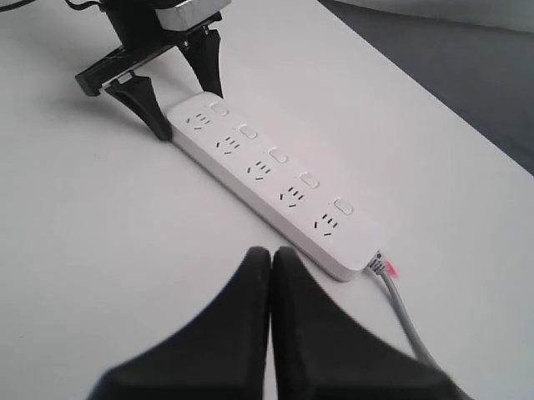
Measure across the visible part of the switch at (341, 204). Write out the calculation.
True size ≈ 2.0 cm
Edge pixels: (335, 200), (352, 212)
Size in the image = √((352 − 335)² + (212 − 200)²) = 21 px
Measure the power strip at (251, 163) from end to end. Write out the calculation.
True size ≈ 25.0 cm
Edge pixels: (180, 103), (371, 264)
Size in the image = √((371 − 180)² + (264 − 103)²) = 250 px
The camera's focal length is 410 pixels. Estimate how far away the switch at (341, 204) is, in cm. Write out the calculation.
Distance = focal length × true size / size in the image = 410 × 2.0 / 21 = 39.0 cm
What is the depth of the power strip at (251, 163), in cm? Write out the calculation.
Distance = focal length × true size / size in the image = 410 × 25.0 / 250 = 41.0 cm
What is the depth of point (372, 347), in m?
0.066
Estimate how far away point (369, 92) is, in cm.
57.7
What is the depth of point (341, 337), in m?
0.070
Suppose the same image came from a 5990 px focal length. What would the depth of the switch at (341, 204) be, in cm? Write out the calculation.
Distance = focal length × true size / size in the image = 5990 × 2.0 / 21 = 570.5 cm
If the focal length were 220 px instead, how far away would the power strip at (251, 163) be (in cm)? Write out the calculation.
Distance = focal length × true size / size in the image = 220 × 25.0 / 250 = 22.0 cm
